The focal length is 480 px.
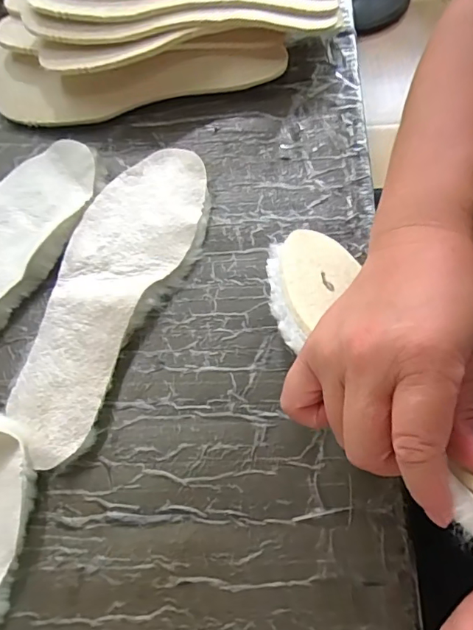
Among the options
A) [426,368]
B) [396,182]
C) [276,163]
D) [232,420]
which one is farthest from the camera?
[276,163]

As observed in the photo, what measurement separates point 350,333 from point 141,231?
226mm

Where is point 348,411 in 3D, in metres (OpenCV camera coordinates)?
(0.050, 0.043, 0.212)

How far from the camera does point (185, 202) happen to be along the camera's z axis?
1.320ft

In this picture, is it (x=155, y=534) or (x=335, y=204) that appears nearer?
(x=155, y=534)

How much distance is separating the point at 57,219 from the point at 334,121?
25.5cm

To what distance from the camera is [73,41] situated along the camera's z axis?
1.410 feet

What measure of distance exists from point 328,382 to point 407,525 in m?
0.141

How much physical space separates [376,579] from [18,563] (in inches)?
9.08

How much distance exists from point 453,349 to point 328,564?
0.177 metres

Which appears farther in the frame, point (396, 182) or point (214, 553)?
point (214, 553)

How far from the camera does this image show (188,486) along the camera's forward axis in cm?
32.2

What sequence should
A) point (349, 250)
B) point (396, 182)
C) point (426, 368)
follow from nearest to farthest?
point (426, 368) → point (396, 182) → point (349, 250)

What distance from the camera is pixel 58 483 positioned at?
0.330 meters

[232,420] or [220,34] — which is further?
[220,34]

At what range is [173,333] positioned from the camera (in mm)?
372

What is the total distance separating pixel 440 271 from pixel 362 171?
0.221 metres

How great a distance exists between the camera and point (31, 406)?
339mm

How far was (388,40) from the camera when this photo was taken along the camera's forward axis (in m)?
1.554

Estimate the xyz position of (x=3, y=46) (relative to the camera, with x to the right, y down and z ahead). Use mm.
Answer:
(-216, -248, 467)

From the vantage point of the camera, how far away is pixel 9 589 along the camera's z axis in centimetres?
30.3

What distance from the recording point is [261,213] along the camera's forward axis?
0.408 metres

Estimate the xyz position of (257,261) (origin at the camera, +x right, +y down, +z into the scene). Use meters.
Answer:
(0.017, -0.042, 0.389)
